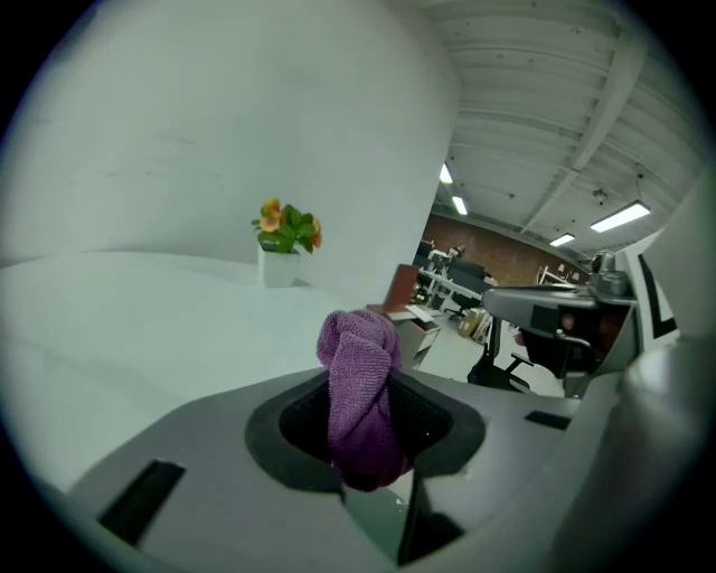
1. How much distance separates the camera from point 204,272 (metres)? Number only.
0.253
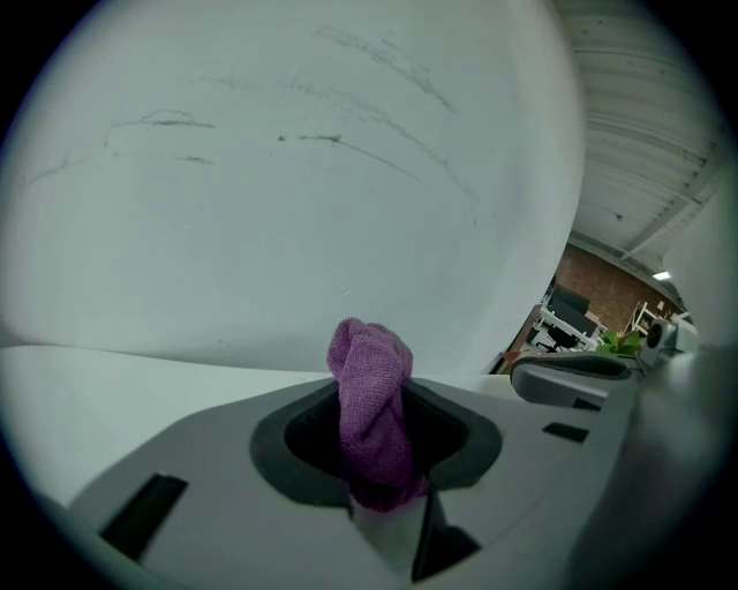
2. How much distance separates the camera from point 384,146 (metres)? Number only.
0.112
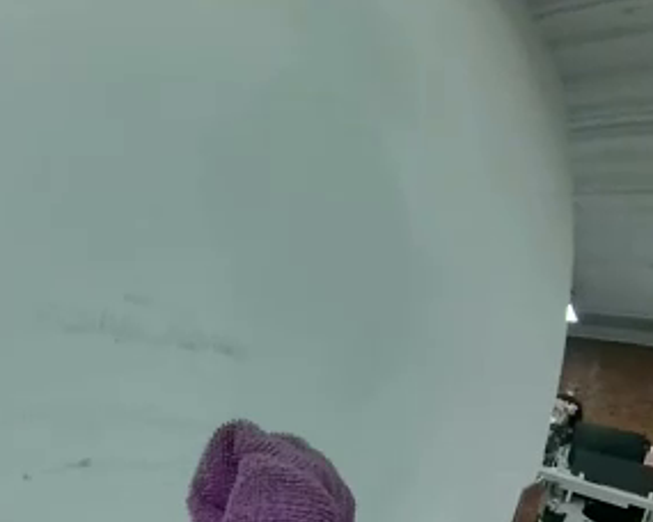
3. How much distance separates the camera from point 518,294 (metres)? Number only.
0.744
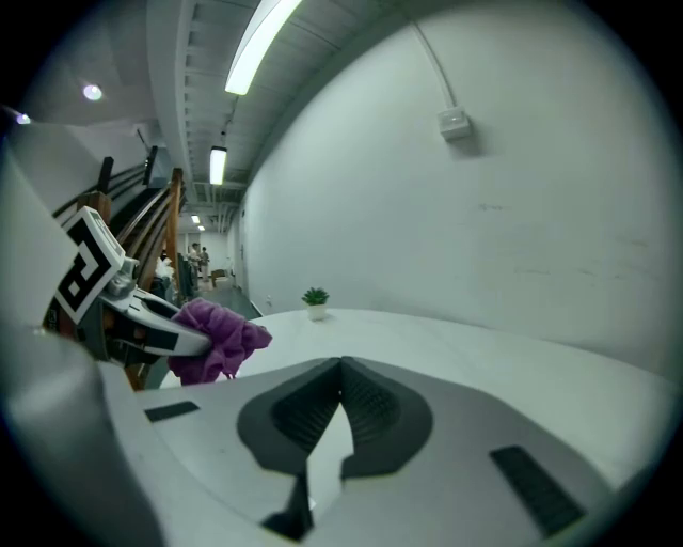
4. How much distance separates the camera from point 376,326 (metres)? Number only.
0.401
